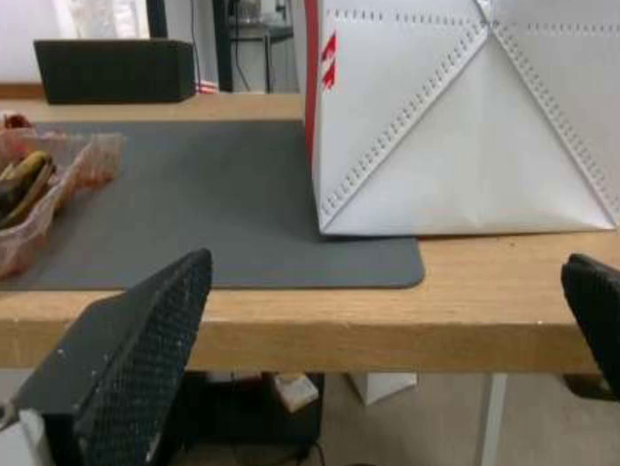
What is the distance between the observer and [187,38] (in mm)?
1054

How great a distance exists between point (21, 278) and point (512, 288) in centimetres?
25.1

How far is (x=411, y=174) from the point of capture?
24.5 cm

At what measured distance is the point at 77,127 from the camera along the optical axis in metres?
0.586

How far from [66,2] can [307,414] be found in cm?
91.3

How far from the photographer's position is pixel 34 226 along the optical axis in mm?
232

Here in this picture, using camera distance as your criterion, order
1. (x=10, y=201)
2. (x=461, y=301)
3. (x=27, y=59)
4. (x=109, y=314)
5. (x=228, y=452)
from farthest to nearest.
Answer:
(x=228, y=452) > (x=27, y=59) > (x=10, y=201) > (x=461, y=301) > (x=109, y=314)

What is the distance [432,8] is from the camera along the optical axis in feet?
0.752

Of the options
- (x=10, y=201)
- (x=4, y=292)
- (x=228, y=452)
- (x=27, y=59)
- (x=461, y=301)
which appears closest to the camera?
(x=461, y=301)

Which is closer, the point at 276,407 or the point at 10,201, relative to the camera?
the point at 10,201

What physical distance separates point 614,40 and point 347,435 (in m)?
1.118

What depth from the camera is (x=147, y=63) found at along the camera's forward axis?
2.383 feet

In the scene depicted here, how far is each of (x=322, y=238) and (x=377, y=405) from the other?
1.144 m

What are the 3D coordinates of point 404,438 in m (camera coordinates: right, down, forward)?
(0.273, 0.442, 1.197)

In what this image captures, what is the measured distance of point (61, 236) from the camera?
0.277m

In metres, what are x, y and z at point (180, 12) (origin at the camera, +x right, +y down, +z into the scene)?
(-0.297, -0.386, 1.037)

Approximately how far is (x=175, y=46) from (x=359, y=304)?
0.638m

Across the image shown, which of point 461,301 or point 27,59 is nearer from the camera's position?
point 461,301

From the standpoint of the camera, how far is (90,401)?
0.075 meters

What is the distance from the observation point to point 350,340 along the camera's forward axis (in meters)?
0.180

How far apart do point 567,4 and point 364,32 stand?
0.119 metres

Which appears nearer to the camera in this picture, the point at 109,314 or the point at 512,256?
the point at 109,314

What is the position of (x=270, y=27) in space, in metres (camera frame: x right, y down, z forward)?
(-0.165, -0.673, 1.901)
